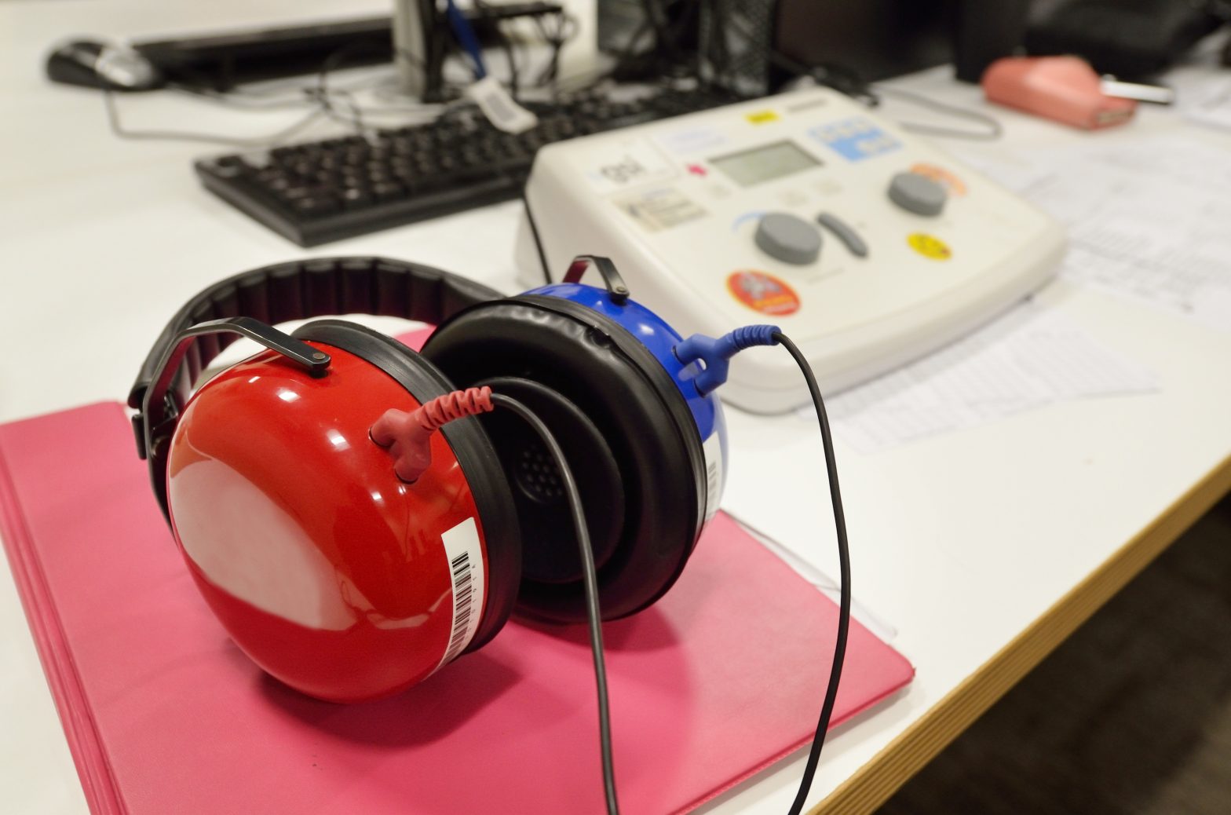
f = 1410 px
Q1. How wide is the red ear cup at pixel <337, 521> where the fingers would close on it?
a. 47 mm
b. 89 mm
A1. b.

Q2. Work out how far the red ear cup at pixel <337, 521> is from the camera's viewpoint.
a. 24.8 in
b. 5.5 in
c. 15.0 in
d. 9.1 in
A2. c.

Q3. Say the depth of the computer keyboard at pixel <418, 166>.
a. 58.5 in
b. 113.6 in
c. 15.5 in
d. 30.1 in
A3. d.

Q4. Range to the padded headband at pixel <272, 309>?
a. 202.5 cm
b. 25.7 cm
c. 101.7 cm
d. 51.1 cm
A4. d.

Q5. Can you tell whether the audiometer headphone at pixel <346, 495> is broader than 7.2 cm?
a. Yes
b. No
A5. a.

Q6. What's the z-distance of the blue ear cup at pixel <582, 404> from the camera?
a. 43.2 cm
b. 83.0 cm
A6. a.

